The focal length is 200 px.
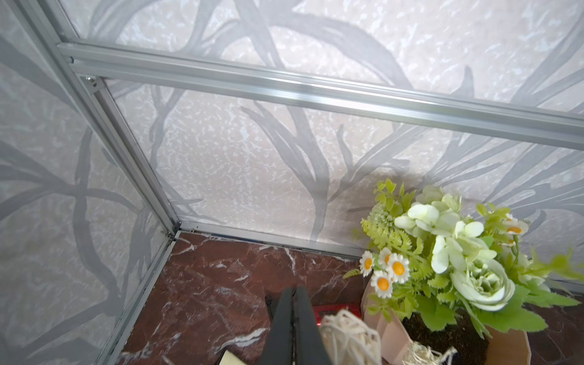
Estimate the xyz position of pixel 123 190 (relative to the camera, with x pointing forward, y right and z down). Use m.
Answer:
(0.411, -0.335, 0.016)

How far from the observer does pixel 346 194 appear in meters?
0.43

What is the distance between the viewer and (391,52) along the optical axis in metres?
0.25

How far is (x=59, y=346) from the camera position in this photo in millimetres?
331

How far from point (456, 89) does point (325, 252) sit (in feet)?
1.34

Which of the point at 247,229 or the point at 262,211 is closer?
the point at 262,211

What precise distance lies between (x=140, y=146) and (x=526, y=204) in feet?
2.45

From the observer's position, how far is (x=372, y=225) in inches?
8.73

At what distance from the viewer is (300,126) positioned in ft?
1.08

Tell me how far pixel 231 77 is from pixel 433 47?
241mm

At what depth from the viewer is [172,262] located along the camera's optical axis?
47.9cm

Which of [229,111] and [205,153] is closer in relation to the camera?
[229,111]

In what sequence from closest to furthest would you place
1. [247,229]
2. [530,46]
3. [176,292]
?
1. [530,46]
2. [176,292]
3. [247,229]

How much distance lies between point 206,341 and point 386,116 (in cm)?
48.2

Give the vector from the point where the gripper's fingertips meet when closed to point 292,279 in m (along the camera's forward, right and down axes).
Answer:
(0.383, 0.004, 0.165)

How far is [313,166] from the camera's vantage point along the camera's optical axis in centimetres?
38.4

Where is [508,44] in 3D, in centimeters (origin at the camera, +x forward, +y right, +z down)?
(22.8, 24.3, -14.3)

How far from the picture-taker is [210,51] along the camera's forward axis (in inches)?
10.38

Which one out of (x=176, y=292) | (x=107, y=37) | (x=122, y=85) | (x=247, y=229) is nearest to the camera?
(x=107, y=37)

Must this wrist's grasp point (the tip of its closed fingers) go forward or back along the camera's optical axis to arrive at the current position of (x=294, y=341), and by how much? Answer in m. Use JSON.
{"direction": "back", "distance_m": 0.026}

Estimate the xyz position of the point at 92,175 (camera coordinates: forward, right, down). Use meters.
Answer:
(0.345, -0.335, -0.009)

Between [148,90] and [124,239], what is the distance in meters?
0.30

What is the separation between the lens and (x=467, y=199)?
40.0 cm

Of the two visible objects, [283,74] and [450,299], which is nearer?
[450,299]

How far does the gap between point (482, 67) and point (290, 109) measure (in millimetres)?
241

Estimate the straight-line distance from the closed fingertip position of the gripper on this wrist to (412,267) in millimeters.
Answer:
179

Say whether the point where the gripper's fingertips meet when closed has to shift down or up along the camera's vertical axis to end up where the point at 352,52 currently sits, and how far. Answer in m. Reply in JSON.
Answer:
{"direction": "up", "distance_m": 0.198}
